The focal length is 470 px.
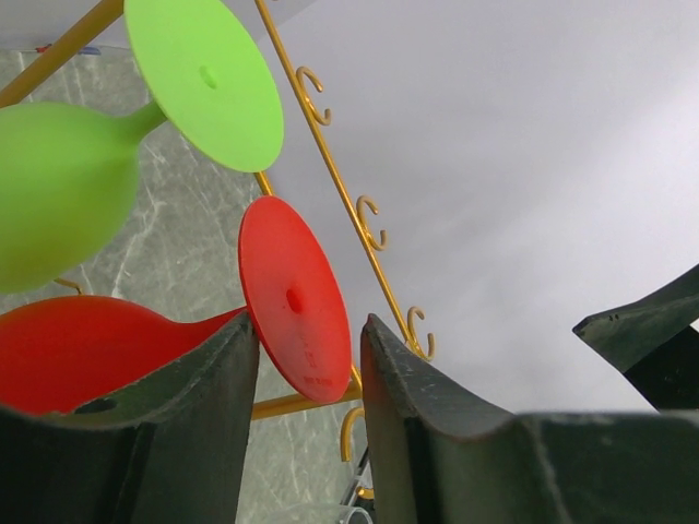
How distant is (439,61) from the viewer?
69.3 centimetres

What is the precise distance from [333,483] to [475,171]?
52.2 centimetres

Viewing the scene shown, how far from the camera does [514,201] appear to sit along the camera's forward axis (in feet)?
2.38

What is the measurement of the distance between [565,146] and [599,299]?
0.24 meters

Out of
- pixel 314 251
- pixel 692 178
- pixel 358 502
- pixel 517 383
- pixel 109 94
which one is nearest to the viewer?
pixel 314 251

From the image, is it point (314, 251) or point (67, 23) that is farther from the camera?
point (67, 23)

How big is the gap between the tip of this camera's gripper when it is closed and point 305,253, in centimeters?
3.9

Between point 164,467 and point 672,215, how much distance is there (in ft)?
2.52

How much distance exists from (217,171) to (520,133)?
0.45 m

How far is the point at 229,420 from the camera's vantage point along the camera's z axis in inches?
3.80

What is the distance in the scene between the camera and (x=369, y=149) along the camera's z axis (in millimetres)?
770

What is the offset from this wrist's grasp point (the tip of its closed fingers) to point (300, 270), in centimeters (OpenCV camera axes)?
(-0.5, -1.5, 2.4)

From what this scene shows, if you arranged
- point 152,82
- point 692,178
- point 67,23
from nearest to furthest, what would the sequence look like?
point 152,82 → point 67,23 → point 692,178

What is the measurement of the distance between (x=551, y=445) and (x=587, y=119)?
0.73 m

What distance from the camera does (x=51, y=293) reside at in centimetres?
43.0

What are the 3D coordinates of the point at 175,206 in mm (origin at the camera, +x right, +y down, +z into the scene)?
(-227, -71, 603)

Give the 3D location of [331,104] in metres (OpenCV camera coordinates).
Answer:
(-0.030, -0.255, 0.765)

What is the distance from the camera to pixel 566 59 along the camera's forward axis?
64.1cm

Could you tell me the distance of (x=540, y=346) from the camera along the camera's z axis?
2.588 ft

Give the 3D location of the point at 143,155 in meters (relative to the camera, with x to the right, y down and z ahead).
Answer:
(-0.260, -0.134, 0.583)

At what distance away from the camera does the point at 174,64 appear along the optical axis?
15.0 cm

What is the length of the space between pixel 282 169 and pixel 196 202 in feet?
0.75

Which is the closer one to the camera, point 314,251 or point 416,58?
point 314,251

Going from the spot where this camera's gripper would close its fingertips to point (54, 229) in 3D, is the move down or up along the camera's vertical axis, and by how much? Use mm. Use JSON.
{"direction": "up", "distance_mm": 32}

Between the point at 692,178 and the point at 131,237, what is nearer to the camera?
the point at 131,237

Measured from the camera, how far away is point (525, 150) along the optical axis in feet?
2.28

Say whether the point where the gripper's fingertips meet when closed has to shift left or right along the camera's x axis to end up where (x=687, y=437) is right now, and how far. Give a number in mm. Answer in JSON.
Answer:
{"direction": "right", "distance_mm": 37}
